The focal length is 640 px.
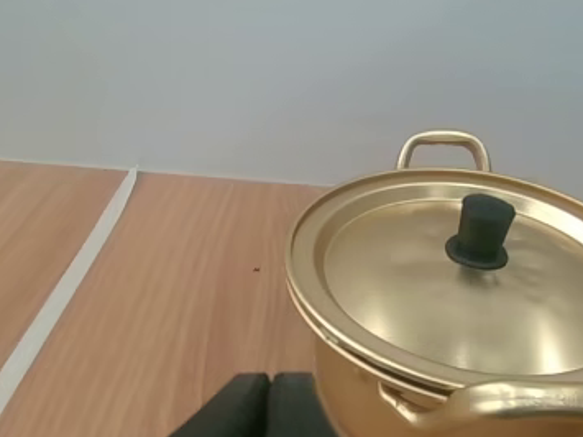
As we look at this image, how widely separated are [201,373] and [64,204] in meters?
0.201

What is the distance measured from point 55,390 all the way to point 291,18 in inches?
10.88

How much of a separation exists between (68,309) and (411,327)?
0.203 metres

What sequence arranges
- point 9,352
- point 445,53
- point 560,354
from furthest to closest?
point 445,53 → point 9,352 → point 560,354

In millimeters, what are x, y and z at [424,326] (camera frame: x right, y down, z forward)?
(51, 42, 242)

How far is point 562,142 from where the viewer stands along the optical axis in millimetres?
461

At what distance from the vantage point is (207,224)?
0.445 m

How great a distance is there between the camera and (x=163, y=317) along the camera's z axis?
0.353 metres

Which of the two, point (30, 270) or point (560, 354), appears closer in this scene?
point (560, 354)

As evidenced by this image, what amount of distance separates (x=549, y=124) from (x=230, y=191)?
240 millimetres

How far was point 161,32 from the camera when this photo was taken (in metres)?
0.452

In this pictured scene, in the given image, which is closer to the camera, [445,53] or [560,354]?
[560,354]

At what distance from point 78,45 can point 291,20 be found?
0.489ft

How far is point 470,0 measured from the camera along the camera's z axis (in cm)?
42.1

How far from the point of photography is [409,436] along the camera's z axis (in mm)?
240

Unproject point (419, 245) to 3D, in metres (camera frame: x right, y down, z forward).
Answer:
(0.058, 0.012, 0.284)

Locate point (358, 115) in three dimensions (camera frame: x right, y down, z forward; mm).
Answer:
(49, -74, 467)

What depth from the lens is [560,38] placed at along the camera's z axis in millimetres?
426

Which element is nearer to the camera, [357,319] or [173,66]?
[357,319]

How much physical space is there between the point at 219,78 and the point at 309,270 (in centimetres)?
23.6

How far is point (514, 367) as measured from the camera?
0.738 ft

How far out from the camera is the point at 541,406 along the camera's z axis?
0.599 ft

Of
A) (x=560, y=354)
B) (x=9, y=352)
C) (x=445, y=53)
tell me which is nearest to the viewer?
(x=560, y=354)
